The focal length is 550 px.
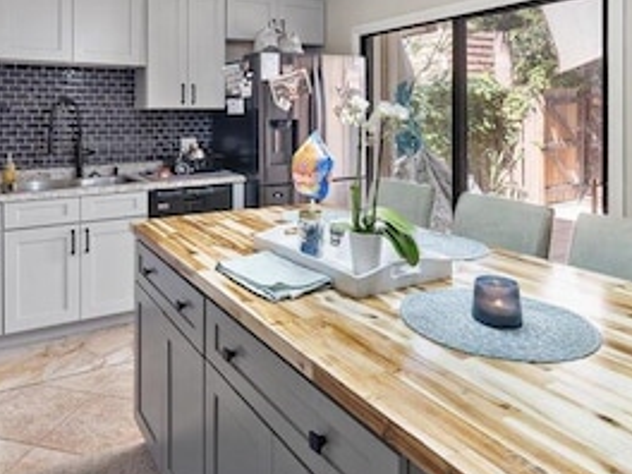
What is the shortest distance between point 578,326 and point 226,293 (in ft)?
2.60

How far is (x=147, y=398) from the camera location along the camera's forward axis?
7.06ft

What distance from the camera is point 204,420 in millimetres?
1612

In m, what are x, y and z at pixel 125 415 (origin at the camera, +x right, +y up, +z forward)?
(-0.88, -0.77, 2.58)

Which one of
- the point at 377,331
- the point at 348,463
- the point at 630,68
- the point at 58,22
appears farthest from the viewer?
the point at 58,22

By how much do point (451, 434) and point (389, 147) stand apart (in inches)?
128

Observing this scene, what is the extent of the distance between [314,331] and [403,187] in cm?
141

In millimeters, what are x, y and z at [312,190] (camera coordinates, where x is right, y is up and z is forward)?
(-26, 178, 1906)

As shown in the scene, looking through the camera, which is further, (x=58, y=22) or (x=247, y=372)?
(x=58, y=22)

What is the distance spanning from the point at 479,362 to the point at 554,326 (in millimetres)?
281

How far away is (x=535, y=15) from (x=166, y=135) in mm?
2592

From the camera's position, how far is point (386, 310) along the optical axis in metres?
1.37

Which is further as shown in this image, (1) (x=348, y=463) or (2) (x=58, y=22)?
(2) (x=58, y=22)

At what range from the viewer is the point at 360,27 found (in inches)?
156

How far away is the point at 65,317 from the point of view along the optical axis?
10.7ft

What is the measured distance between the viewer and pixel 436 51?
357 cm

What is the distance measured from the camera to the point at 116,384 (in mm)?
2843

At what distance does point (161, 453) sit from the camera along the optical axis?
2040mm

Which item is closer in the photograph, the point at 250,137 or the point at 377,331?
the point at 377,331

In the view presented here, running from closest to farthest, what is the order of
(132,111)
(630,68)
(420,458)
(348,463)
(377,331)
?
(420,458), (348,463), (377,331), (630,68), (132,111)

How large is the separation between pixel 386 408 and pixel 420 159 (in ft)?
9.93

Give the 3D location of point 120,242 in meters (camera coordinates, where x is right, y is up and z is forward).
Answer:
(-1.24, -0.01, 3.38)

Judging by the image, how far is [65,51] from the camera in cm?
322
